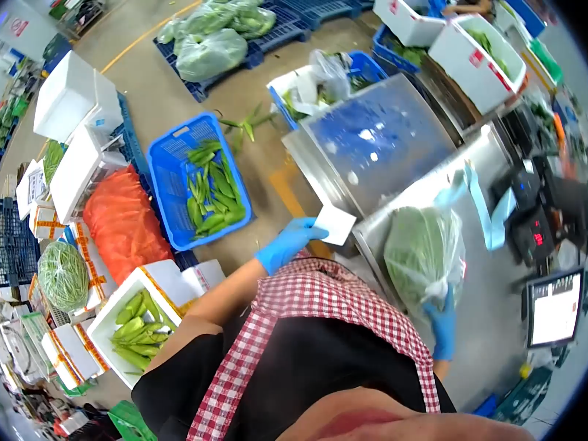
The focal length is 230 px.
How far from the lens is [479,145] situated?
2.142 feet

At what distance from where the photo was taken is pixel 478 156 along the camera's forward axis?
0.633m

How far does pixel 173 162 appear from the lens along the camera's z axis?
1313mm

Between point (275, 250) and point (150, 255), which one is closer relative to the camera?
point (275, 250)

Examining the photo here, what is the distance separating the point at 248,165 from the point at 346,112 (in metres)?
0.832

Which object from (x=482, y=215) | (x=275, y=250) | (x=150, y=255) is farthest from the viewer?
(x=150, y=255)

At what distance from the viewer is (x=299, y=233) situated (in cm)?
41.5

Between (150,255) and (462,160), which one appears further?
(150,255)

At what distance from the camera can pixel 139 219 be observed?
1.032 m

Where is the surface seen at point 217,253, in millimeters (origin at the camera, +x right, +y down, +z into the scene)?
(-514, 222, 1456)

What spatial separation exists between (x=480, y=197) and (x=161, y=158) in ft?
5.285

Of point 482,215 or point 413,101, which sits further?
point 413,101

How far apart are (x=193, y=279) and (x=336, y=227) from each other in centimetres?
69.5

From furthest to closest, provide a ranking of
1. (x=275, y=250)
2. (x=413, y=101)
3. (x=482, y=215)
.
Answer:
(x=413, y=101), (x=482, y=215), (x=275, y=250)

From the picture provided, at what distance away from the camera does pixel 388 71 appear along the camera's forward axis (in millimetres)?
1186

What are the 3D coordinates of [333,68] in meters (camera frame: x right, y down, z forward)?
(0.238, -0.856, 1.055)

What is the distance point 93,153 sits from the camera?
917 mm

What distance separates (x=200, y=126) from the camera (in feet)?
3.757

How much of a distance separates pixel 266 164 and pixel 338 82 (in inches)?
28.36

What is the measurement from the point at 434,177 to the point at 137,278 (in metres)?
1.042

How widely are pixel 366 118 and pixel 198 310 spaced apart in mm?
874

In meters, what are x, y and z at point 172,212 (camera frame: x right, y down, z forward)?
(-0.699, -0.046, 1.178)

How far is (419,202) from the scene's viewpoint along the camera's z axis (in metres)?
0.623
